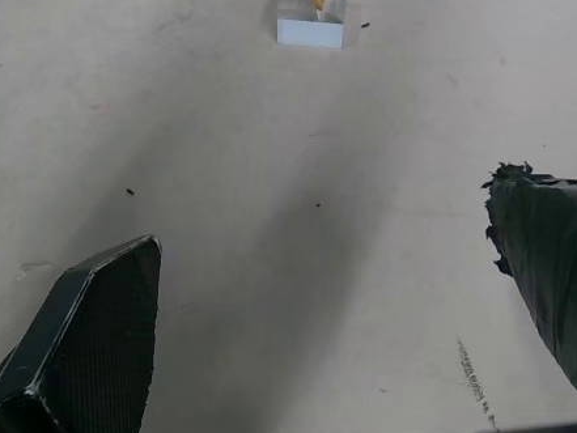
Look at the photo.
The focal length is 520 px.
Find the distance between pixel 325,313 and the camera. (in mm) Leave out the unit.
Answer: 156
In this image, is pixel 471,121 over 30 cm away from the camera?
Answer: no
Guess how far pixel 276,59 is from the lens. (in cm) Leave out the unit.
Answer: 21.2
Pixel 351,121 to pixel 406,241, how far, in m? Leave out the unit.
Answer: 0.054
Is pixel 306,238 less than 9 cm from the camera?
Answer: no
